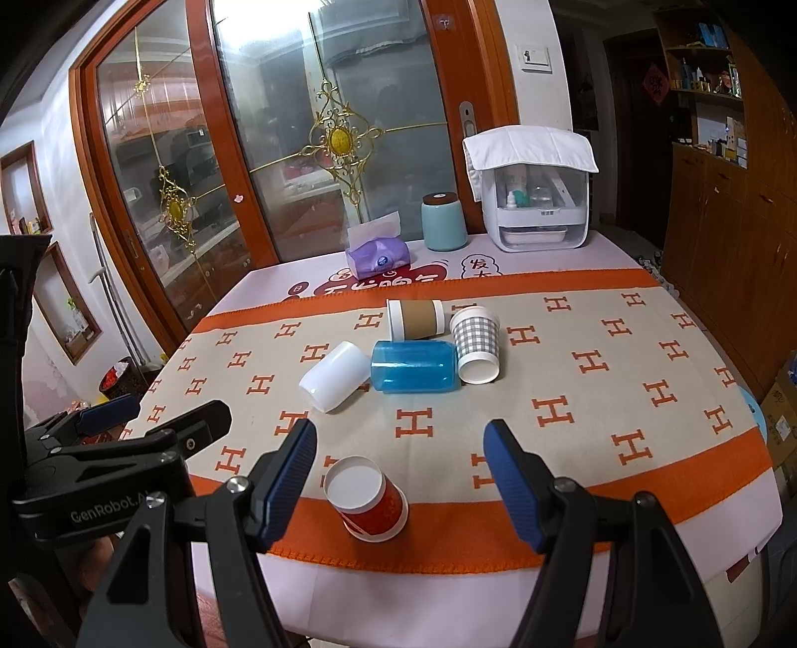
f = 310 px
Which of these is tinier in real life, the white cup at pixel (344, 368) or the purple pack?
A. the white cup B. the purple pack
A
For the pale teal canister to reach the white cup, which depth direction relative to the camera is needed: farther or closer?
A. farther B. closer
B
If someone slid the pale teal canister over to the white cup, would it travel up or down in the frame?
A. up B. down
B
Quick one: is the purple pack closer to the lens than the white cup, or farther?
A. farther B. closer
A
